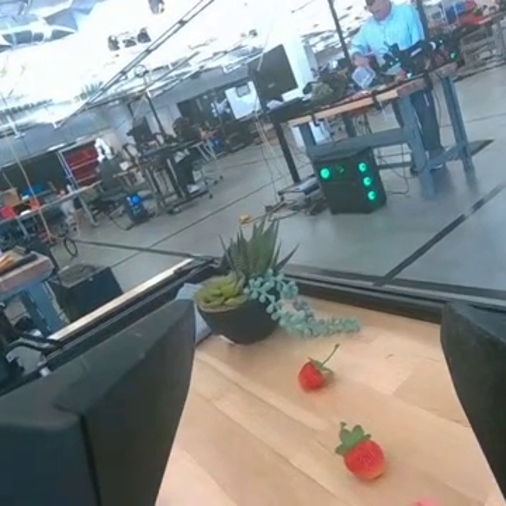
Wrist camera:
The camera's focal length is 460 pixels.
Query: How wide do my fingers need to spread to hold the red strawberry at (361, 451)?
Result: 2.3 centimeters
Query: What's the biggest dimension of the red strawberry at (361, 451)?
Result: 4.0 centimeters
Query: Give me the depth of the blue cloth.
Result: 309.5 centimeters
